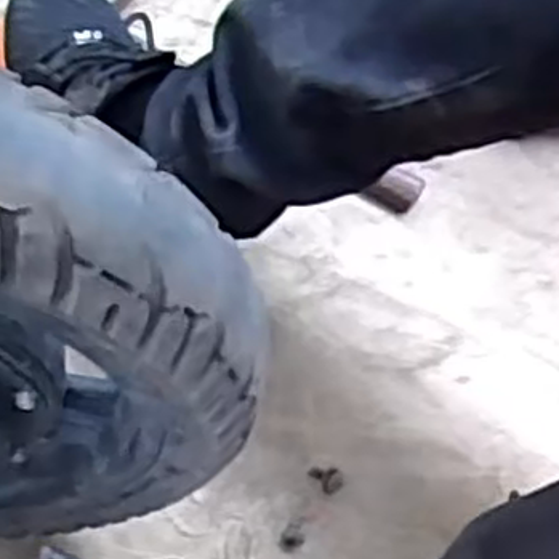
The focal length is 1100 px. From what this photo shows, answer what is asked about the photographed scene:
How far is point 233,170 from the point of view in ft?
1.802

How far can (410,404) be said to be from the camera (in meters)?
0.657

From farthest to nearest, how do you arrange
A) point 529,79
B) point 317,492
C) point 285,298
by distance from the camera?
point 285,298, point 317,492, point 529,79

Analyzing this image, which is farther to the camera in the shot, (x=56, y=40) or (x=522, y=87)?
(x=56, y=40)

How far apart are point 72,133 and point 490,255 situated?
487 millimetres

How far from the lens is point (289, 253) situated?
716 mm

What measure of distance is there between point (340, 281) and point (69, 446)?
28.2cm

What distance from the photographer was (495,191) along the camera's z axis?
2.530 ft

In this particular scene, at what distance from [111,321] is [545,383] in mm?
427

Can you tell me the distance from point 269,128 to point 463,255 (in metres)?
0.242

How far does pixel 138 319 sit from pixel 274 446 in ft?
1.081

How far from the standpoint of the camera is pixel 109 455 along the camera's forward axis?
454 mm

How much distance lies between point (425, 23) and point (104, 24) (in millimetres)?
268

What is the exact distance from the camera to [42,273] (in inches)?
11.04

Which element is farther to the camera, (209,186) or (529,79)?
(209,186)

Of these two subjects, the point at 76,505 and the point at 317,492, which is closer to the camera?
the point at 76,505

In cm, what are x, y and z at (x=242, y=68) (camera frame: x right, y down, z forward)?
(-1.8, -10.3, 54.5)

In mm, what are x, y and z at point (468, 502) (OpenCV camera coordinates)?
(104, 124, 622)

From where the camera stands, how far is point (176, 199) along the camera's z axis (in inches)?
12.63

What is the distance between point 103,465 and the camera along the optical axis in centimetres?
45.8

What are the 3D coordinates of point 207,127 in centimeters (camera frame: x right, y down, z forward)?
(-3.6, -7.6, 55.3)

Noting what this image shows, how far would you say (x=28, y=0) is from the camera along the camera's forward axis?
0.695 m

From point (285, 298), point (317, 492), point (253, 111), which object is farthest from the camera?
point (285, 298)
